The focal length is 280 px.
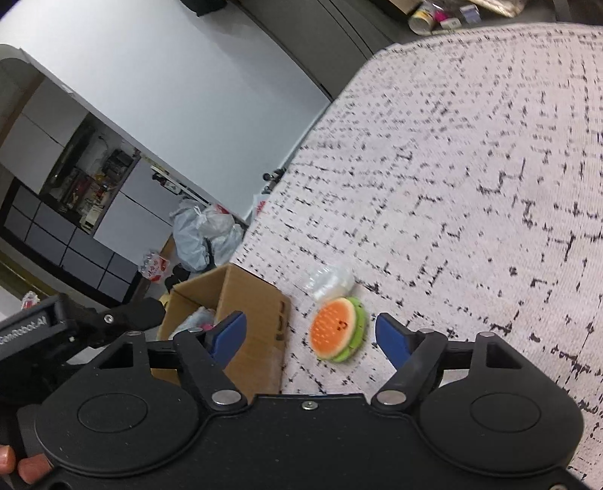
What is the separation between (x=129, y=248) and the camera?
2108 millimetres

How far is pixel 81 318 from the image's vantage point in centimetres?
9.7

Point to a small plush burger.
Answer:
(338,329)

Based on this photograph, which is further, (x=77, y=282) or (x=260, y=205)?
(x=77, y=282)

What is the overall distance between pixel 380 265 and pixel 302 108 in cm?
144.9

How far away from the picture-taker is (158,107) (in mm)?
1034

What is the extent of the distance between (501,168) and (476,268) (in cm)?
10.3

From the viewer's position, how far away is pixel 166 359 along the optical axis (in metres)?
0.081

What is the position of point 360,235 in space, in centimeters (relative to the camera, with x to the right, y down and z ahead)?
(5.5, -1.5, 30.1)

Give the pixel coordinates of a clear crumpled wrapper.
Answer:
(329, 282)

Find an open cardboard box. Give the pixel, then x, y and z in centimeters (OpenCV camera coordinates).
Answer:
(256, 302), at (-5.5, 5.5, 28.3)

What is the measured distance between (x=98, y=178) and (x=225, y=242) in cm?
181.9

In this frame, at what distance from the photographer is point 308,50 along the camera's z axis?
1.228 metres

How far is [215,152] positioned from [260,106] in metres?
0.348

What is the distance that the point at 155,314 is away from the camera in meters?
0.143

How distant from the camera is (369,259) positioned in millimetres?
277

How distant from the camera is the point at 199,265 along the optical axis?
1.471m

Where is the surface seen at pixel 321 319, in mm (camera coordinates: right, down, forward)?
(11, 64, 247)

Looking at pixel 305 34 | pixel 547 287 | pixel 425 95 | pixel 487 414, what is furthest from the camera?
pixel 305 34

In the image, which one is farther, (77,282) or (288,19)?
(77,282)
